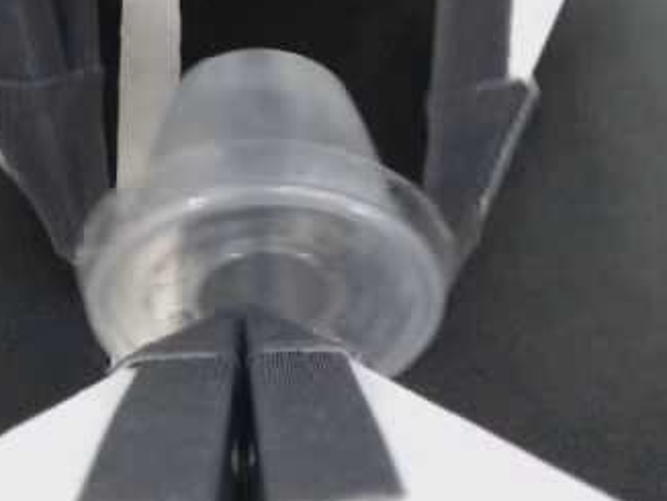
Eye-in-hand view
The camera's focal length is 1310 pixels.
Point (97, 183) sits 16.6 centimeters from the camera.
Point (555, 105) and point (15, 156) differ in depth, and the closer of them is point (15, 156).
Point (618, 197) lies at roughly 19.3 centimeters from the camera.
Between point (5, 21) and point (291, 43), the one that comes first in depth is point (5, 21).
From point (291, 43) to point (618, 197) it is 5.3 centimeters.
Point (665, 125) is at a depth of 19.7 centimeters.
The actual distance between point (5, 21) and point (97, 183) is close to 2.6 centimeters.
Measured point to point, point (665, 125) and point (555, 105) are 1.7 centimeters apart.
